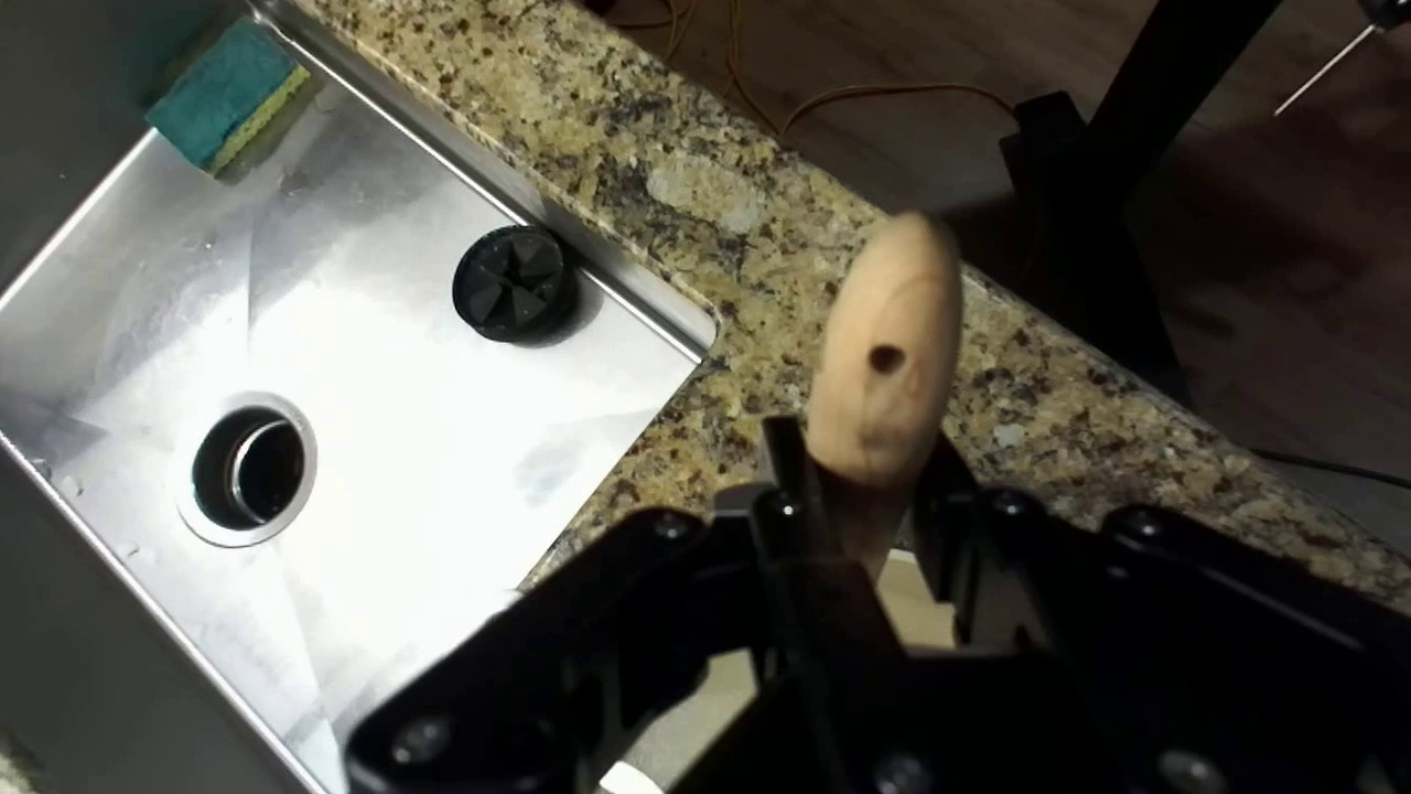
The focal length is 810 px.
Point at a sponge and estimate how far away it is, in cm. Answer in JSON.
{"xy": [227, 95], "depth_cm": 61.7}
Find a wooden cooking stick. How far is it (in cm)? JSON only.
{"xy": [884, 373], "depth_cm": 13.6}
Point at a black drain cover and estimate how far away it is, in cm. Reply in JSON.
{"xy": [512, 285], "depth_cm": 55.1}
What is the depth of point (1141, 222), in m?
1.195
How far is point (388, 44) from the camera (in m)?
0.443
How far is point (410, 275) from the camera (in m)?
0.596
